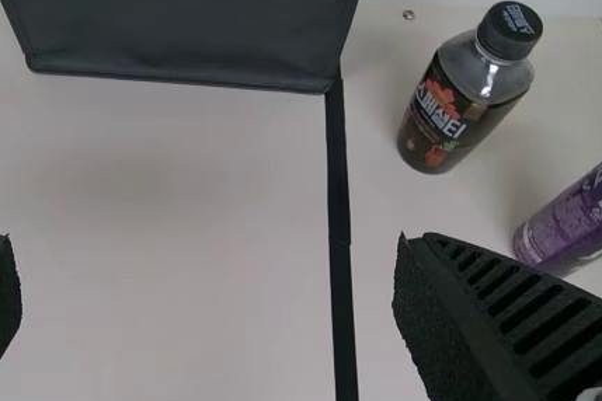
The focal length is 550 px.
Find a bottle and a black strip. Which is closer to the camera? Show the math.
Bottle: at (480, 72), depth ≈ 40.1 cm
Black strip: at (337, 167), depth ≈ 50.8 cm
Depths: 40.1 < 50.8
Closer: bottle
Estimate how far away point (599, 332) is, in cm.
7.8
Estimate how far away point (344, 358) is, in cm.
43.4
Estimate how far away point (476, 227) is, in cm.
49.3
